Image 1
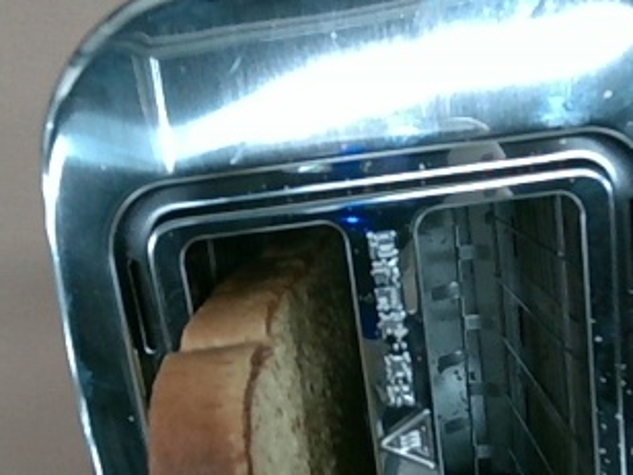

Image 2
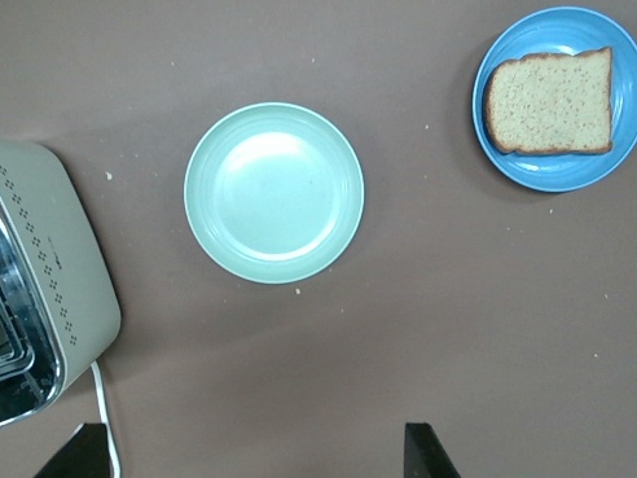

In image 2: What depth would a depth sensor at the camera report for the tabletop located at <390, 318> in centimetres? 60.6
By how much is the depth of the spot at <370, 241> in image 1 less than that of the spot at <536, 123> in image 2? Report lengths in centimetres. 39.2
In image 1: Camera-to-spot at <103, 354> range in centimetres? 18.3
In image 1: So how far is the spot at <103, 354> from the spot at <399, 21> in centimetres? 9.8
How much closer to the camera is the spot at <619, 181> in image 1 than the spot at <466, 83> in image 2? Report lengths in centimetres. 40.6
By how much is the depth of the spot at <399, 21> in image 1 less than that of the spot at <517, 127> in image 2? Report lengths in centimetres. 39.8
